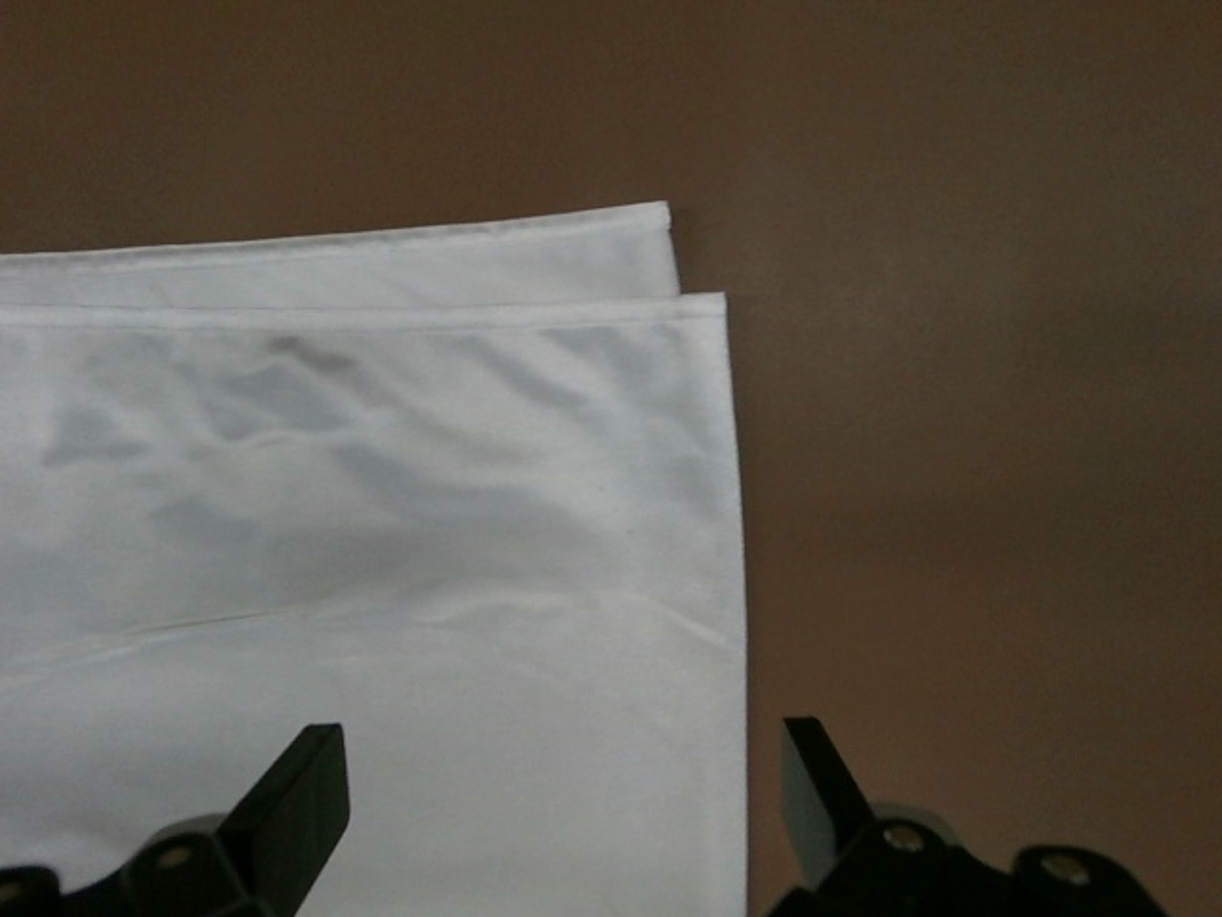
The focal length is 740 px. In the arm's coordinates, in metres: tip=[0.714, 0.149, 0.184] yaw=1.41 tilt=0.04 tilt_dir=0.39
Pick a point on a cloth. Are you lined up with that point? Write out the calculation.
Cloth: at (325, 482)
Spot straight below the gripper: (579, 531)
Offset right in the image ≈ -0.114 m
Offset up in the image ≈ 0.025 m
Image right, in the arm's axes = (cos(yaw), sin(yaw)) = (cos(1.41), sin(1.41)) = (0.160, 0.987)
Image up, in the arm's axes = (-sin(yaw), cos(yaw)) = (-0.987, 0.160)
Move = offset right × image right + offset up × image up = -0.114 × (0.160, 0.987) + 0.025 × (-0.987, 0.160) = (-0.043, -0.109) m
Target = tip + move = (0.714, 0.149) + (-0.043, -0.109) = (0.671, 0.040) m
Length of the move = √((-0.043)² + (-0.109)²) = 0.117 m
Lined up (within 0.02 m)? 0.117 ≥ 0.02, so no
